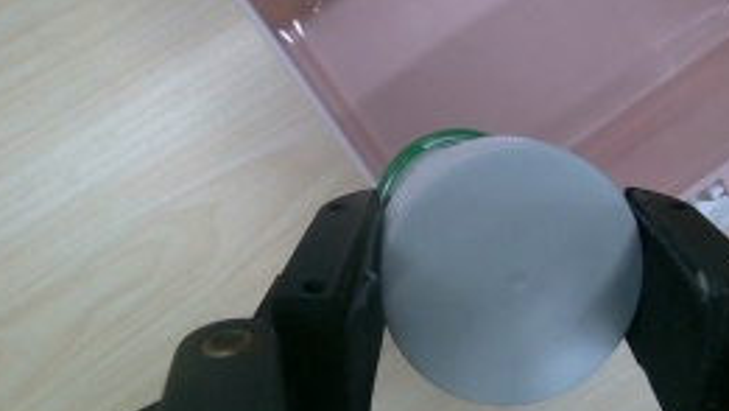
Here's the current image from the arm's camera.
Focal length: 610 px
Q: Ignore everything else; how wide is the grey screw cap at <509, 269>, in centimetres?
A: I'd put it at 3.9 centimetres.
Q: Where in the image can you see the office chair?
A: I don't see the office chair anywhere in the frame.
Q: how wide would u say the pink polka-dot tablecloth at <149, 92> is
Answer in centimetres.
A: I don't see the pink polka-dot tablecloth anywhere in the frame.
